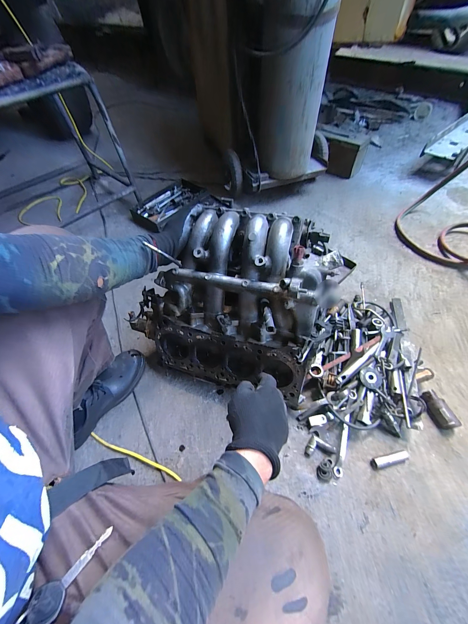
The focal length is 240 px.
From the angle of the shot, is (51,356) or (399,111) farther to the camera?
(399,111)

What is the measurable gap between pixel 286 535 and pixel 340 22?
1.71m

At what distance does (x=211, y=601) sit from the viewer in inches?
8.24

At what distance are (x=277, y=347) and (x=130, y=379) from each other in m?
0.42

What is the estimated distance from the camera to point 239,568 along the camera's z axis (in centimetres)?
26.4

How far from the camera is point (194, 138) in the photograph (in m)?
2.01

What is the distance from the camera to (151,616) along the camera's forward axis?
18.5cm

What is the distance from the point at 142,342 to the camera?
788mm

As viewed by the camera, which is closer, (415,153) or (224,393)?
(224,393)

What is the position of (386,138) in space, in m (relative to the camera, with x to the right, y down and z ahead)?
(0.919, -1.046, 1.468)

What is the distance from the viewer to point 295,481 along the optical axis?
0.55 meters

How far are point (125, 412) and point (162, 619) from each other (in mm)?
529

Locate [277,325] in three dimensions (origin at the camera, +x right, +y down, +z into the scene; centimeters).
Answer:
(9.2, 2.7, 51.0)

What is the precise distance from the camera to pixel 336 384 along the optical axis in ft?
1.98

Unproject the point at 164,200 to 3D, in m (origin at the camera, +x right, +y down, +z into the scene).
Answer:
(-0.334, -0.533, 1.166)

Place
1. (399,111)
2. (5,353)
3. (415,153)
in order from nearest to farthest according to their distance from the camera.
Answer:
(5,353) < (415,153) < (399,111)

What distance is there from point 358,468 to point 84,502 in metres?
0.55

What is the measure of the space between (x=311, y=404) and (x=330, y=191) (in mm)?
1057

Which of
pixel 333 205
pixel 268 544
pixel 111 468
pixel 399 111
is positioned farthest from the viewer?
pixel 399 111

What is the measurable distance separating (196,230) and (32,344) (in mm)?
329

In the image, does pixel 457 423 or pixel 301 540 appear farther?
pixel 457 423

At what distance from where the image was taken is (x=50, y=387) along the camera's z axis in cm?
33.4

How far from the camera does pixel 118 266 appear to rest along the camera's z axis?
14.99 inches
